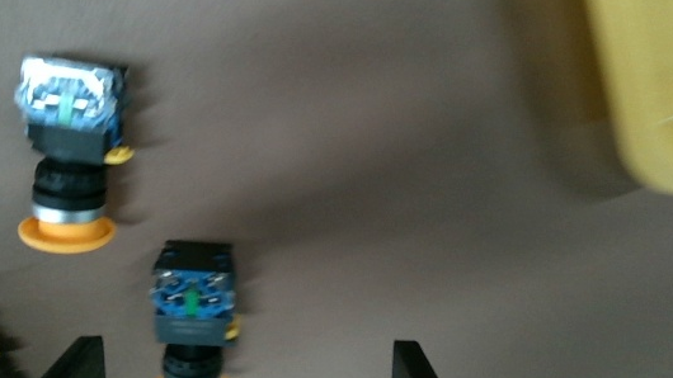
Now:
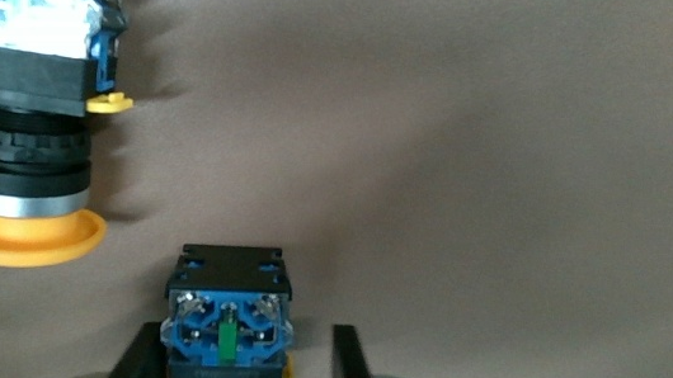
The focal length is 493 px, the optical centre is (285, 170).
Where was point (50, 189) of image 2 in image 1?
[80, 206]
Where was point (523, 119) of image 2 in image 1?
[396, 161]
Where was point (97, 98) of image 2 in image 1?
[111, 151]
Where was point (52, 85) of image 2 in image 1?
[85, 146]
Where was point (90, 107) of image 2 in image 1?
[107, 159]
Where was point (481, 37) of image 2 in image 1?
[364, 108]
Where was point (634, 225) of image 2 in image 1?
[479, 233]
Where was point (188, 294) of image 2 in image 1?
[167, 272]
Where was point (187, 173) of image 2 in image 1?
[169, 193]
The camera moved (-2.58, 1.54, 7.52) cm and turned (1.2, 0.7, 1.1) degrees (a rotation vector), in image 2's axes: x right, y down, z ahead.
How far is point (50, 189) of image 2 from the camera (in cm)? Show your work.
Same point in image 1: (80, 206)
Lens distortion: small
With the camera's turn undone = (80, 206) rotated by (-1.2, -0.7, -1.1) degrees = (73, 221)
Disparity in y = 221 - 189 = 32 px
Pixels from centre = 221 - 170 = 51 px
Depth = (focal length * move down - pixels from centre * move ahead) / disparity = (493 * 1.54 - 51 * 7.52) / 32 = (759.22 - 383.52) / 32 = 375.7 / 32 = 11.7 cm
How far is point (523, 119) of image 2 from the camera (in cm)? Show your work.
Same point in image 1: (396, 161)
Lens distortion: small
With the camera's turn undone = (396, 161) rotated by (-1.2, -0.7, -1.1) degrees = (390, 169)
Disparity in x = 390 - 523 = -133 px
Pixels from centre = 390 - 285 = 105 px
Depth = (focal length * move right - pixels from centre * move ahead) / disparity = (493 * (-2.58) - 105 * 7.52) / (-133) = (-1271.94 - 789.6) / (-133) = -2061.54 / (-133) = 15.5 cm
